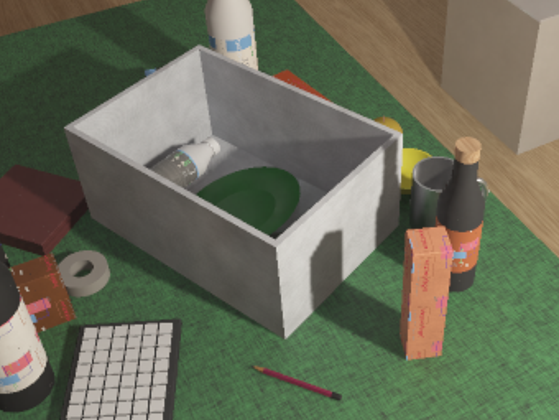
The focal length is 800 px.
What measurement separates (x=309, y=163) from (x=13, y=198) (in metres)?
0.45

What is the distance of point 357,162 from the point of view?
44.54 inches

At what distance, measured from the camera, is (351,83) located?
143.7 centimetres

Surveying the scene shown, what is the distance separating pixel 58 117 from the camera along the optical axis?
141.3cm

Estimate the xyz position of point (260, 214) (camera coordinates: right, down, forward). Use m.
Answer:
(-0.026, 0.007, 1.154)

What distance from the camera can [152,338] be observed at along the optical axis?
1.02m

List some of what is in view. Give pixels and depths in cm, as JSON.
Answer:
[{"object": "bottle", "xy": [462, 213], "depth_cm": 96.7}]

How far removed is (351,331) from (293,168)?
318 millimetres

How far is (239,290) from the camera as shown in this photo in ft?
3.40

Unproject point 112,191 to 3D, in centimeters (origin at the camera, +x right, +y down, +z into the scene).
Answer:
(-22.9, -2.5, 111.8)

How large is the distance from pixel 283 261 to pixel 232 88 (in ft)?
1.28

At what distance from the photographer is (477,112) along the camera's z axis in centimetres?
234.5

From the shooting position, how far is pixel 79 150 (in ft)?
3.65

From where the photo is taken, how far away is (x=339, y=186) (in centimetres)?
98.0

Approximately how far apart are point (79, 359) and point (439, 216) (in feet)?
1.58
